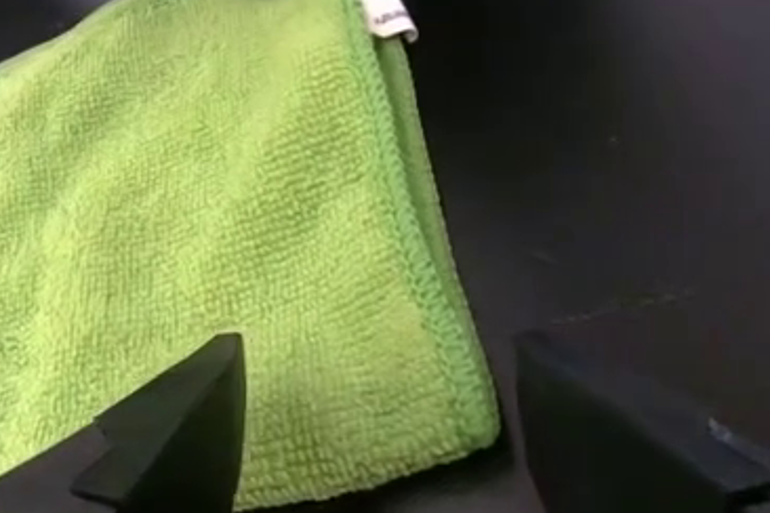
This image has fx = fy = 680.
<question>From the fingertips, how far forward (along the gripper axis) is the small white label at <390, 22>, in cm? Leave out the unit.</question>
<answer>7.0</answer>
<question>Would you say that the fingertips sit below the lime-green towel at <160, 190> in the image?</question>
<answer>yes</answer>
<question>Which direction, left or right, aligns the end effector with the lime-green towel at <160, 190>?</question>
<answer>left</answer>
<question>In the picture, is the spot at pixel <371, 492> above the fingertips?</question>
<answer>no</answer>
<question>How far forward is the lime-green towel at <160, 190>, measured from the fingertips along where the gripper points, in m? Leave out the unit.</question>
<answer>0.062</answer>
